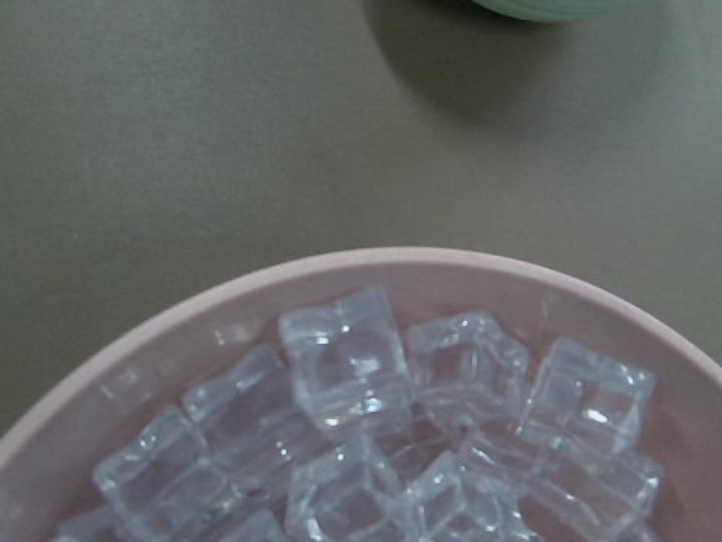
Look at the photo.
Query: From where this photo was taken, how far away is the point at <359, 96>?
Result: 10.4 inches
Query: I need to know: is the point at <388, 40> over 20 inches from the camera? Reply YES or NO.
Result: NO
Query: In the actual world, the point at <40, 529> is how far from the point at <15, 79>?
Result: 6.4 inches
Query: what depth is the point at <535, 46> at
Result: 11.4 inches
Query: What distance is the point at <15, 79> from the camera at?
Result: 9.3 inches
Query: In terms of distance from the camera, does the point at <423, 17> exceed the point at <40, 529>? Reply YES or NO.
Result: YES
